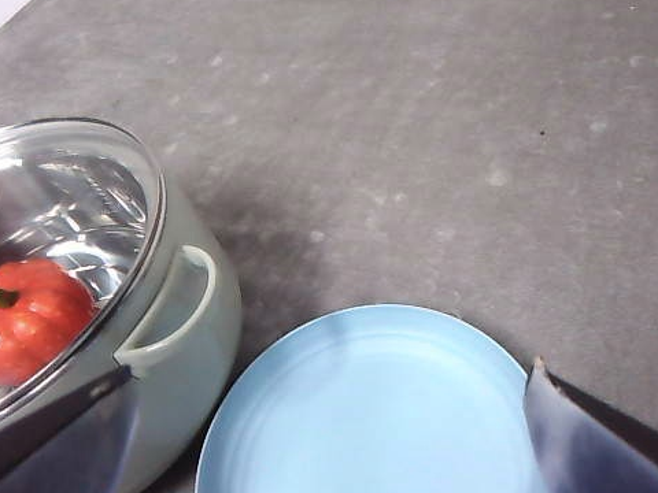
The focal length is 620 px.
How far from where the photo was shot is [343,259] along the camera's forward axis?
45.7 centimetres

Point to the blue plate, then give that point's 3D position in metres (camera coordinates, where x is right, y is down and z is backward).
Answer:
[376, 485], at (0.027, 0.135, -0.344)

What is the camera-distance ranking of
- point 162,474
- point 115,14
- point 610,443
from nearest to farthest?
point 610,443 → point 162,474 → point 115,14

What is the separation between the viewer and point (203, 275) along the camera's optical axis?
13.44 inches

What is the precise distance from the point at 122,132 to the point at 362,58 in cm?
30.7

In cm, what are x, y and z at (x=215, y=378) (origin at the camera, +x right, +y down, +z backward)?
(-6.7, 7.9, -36.5)

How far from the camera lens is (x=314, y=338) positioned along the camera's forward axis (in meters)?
0.398

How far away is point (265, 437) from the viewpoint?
378mm

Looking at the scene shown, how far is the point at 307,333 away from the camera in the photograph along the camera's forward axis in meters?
0.397

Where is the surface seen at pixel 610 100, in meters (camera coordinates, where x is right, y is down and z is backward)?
(0.220, -0.114, -0.488)

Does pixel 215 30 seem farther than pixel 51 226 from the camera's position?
Yes

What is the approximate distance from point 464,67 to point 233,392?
361 millimetres

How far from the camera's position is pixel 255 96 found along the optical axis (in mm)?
621

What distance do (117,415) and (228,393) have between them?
26.9cm

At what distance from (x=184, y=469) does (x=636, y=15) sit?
1.706 feet

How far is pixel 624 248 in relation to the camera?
1.316ft

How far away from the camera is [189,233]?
13.60 inches

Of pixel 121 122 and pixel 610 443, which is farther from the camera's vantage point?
pixel 121 122
